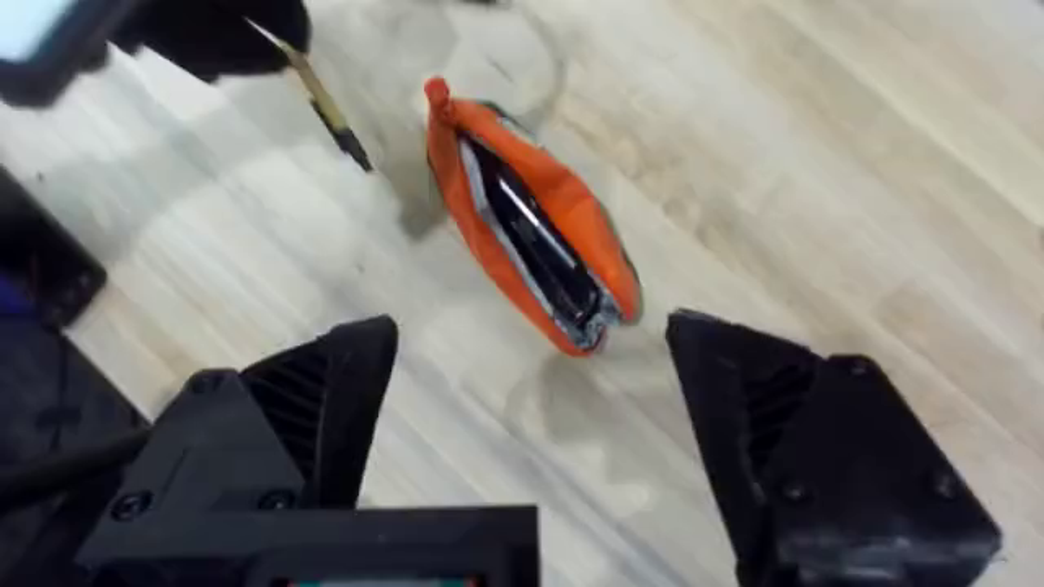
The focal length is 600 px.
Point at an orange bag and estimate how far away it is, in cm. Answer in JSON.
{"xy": [527, 212], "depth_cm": 46.0}
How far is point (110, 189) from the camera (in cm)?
56.5
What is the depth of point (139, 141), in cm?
56.1
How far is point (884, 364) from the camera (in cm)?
47.8
